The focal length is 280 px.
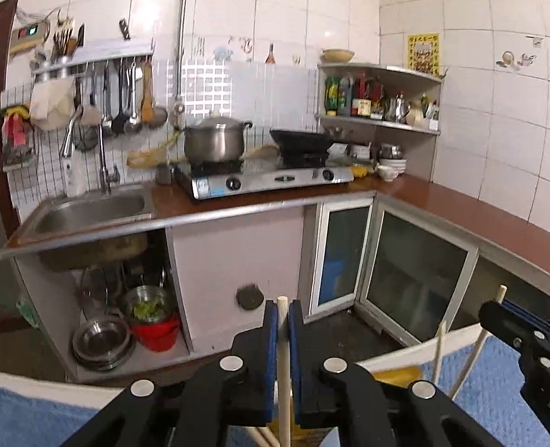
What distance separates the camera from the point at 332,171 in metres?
1.21

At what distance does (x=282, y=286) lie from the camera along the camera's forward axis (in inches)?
51.10

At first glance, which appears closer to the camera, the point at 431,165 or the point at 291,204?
the point at 291,204

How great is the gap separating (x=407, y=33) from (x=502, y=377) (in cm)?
195.3

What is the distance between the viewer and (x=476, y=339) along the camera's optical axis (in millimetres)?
392

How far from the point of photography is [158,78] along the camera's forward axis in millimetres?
1153

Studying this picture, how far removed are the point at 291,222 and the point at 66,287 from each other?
1132mm

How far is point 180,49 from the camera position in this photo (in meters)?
1.13

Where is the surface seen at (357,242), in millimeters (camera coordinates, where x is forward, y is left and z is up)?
(1331, -397, -88)

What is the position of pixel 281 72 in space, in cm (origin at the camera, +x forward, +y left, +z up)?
(144.4, -3.2, 85.2)

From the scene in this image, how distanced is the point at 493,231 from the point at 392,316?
0.66 m

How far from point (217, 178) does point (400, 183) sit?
97.3 cm

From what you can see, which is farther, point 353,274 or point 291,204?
point 353,274

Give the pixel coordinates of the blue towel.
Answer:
(15, 434)

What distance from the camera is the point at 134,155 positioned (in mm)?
1187

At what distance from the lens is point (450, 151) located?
139.1 centimetres

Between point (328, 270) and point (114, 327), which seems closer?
point (114, 327)

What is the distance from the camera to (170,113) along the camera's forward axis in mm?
1242
